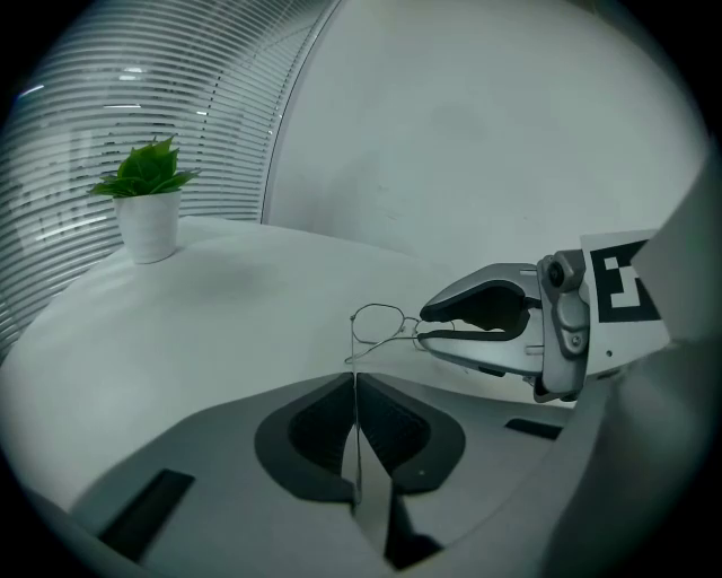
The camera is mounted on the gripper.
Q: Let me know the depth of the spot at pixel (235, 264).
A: 0.234 m
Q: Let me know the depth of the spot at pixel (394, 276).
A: 0.393 m
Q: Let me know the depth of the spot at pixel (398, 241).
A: 0.718 m
